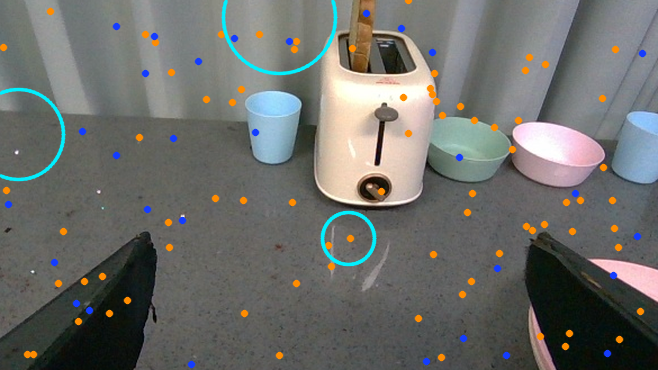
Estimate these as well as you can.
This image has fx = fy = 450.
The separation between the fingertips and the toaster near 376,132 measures 15.8 inches.
